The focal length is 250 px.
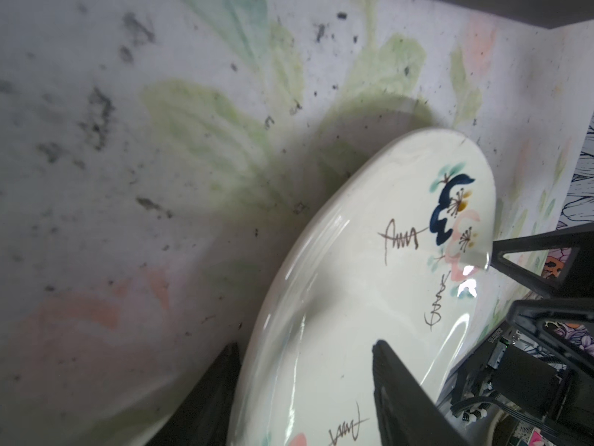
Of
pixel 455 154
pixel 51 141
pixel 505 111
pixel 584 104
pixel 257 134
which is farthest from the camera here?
pixel 584 104

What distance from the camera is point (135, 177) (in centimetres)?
6.7

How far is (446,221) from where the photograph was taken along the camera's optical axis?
0.148m

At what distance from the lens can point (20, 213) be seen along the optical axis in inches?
2.25

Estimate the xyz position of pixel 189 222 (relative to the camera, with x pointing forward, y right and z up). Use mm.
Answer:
(77, -32, 0)

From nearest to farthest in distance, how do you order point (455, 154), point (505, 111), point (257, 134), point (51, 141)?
1. point (51, 141)
2. point (257, 134)
3. point (455, 154)
4. point (505, 111)

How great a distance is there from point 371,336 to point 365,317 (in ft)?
0.054

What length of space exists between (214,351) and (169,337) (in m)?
0.018

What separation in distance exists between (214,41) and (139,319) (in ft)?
0.252

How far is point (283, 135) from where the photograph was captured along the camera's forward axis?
8.6 centimetres

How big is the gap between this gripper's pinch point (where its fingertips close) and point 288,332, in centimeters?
1.1

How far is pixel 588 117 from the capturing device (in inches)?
14.61

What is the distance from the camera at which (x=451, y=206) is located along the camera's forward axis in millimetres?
144

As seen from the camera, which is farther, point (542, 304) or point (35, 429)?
point (542, 304)

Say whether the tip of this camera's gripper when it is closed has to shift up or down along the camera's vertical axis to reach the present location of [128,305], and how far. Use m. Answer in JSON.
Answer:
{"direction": "up", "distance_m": 0.026}

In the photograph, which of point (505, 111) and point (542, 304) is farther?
point (505, 111)

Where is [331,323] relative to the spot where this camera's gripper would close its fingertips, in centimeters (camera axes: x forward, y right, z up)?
(2.1, 1.3, 0.4)

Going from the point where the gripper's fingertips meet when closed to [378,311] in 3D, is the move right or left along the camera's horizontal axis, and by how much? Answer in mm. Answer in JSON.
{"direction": "right", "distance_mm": 42}

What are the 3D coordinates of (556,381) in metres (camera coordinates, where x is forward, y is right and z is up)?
(0.271, 0.289, -0.165)

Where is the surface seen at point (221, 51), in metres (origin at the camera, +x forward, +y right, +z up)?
(0.069, -0.021, 0.045)

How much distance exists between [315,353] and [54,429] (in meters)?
0.085

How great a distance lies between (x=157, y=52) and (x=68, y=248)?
0.050 m

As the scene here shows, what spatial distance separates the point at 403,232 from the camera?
12.7cm

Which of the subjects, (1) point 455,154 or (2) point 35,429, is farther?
(1) point 455,154

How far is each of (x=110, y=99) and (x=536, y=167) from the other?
0.384 meters

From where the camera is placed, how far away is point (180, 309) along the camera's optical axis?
8.3 cm

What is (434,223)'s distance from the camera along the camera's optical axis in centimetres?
14.2
